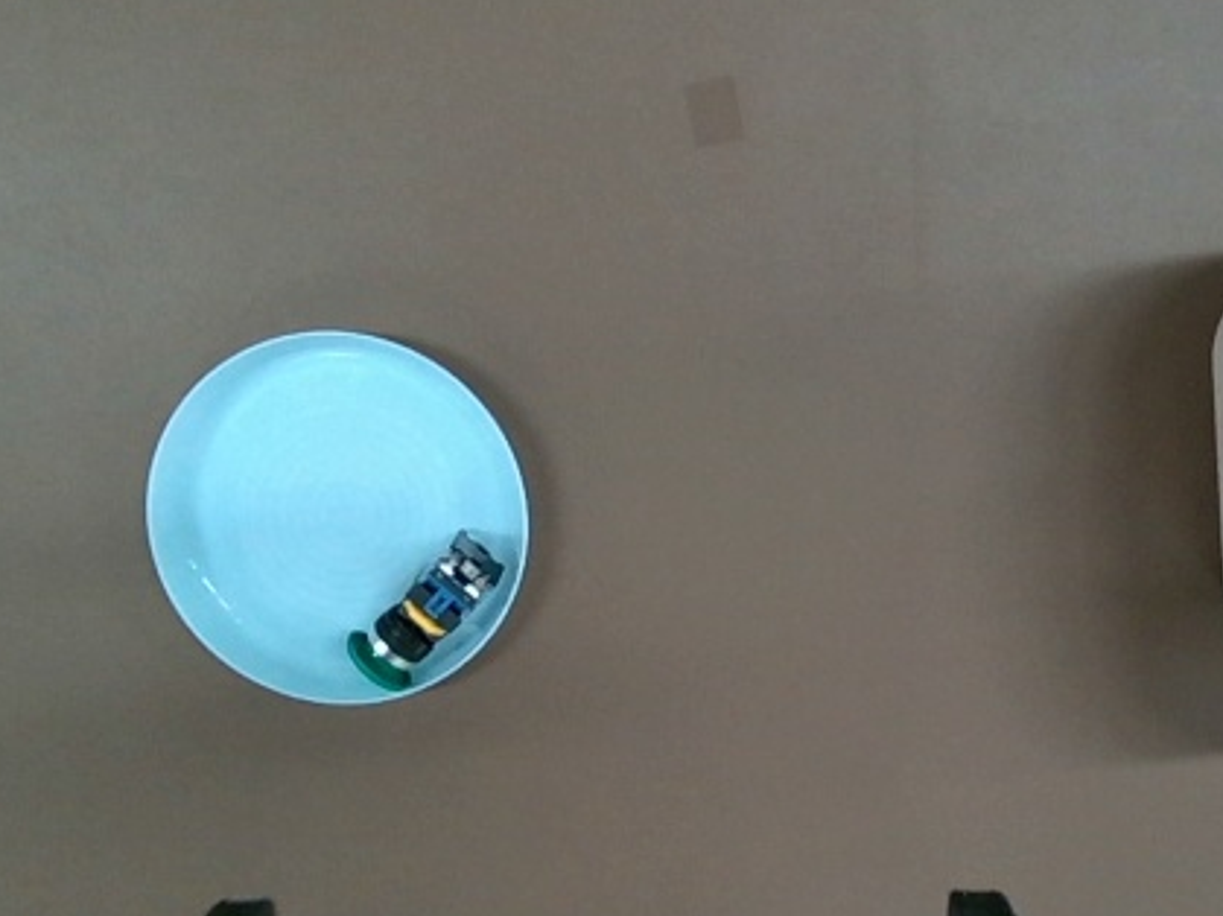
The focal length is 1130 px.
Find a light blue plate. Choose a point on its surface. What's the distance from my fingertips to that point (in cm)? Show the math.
Where the fingertips would meet: pixel (621, 915), depth ≈ 16.4 cm
Light blue plate: pixel (328, 459), depth ≈ 55.7 cm
Ahead = object depth − fingertip depth = 55.7 − 16.4 = 39.3 cm
Right of the fingertips ≈ -16.9 cm
Down from the fingertips ≈ -7.6 cm
Total distance = √(ahead² + right² + down²) = √(39.3² + (-16.9)² + (-7.6)²) = 43.4 cm
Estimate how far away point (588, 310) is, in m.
0.55
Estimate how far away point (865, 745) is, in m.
0.58
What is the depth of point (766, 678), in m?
0.58
